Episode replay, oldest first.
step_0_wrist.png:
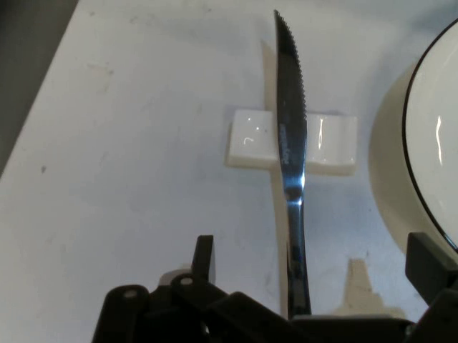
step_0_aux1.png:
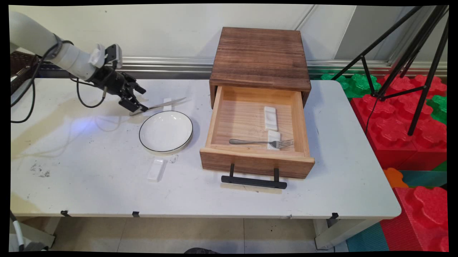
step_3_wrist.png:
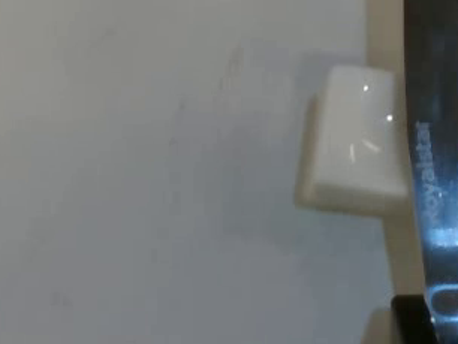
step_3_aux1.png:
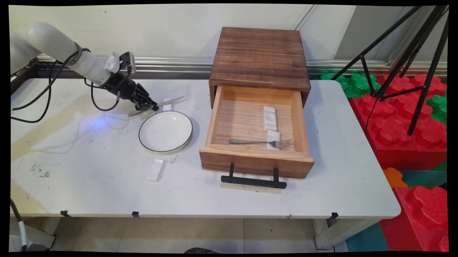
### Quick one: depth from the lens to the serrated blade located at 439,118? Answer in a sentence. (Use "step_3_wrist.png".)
I'd estimate 17.7 cm.

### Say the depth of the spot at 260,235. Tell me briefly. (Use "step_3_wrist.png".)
Close to 22.1 cm.

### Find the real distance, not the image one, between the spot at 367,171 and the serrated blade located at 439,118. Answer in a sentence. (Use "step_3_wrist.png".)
They're about 3.3 cm apart.

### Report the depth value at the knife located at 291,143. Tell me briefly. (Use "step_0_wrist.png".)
Close to 25.1 cm.

